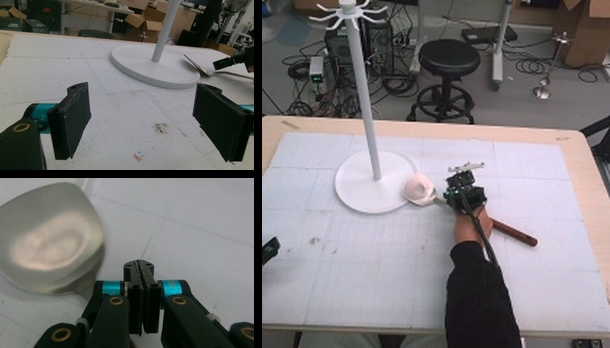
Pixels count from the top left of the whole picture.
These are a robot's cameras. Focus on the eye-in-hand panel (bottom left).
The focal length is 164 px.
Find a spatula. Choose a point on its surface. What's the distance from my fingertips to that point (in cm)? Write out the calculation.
Where the fingertips would meet: at (133, 277), depth ≈ 11.2 cm
Spatula: at (42, 241), depth ≈ 13.0 cm
Forward = object depth − fingertip depth = 13.0 − 11.2 = 1.8 cm
Right of the fingertips ≈ -7.1 cm
Down from the fingertips ≈ -2.8 cm
Distance = √(forward² + right² + down²) = √(1.8² + (-7.1)² + (-2.8)²) = 7.8 cm
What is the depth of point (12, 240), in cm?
12.7
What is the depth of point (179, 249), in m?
0.131
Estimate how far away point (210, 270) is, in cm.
12.3
